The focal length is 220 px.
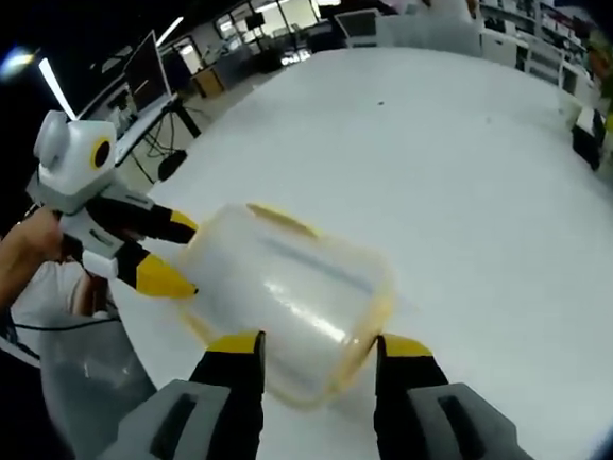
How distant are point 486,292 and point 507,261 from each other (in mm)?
43

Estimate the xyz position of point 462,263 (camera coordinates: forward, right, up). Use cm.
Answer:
(17.0, 14.4, -3.1)

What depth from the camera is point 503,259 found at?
0.154 meters

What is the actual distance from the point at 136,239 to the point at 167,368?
0.163m

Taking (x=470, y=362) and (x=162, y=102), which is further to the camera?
(x=162, y=102)

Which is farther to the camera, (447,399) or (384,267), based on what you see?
(384,267)

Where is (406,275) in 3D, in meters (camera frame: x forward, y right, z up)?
(0.185, 0.089, -0.041)

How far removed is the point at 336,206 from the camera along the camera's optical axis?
0.254 meters

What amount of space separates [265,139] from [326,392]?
408 millimetres

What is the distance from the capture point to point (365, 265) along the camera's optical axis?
7.90 inches

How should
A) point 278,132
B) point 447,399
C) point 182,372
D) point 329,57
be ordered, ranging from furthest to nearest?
point 329,57, point 278,132, point 182,372, point 447,399

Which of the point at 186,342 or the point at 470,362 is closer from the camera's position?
the point at 470,362

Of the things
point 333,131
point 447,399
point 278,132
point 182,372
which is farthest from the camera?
point 278,132

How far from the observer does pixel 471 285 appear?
15.7 cm

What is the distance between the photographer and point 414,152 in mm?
264

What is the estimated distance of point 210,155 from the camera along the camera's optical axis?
1.481ft

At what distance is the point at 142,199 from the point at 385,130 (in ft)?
1.098

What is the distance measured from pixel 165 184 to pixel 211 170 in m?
0.175

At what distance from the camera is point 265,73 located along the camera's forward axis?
369.3 cm

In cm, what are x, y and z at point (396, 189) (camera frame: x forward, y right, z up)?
(24.0, 10.3, 4.7)

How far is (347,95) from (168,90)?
488mm

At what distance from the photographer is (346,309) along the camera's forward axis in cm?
18.0

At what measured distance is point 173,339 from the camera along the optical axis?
223 millimetres
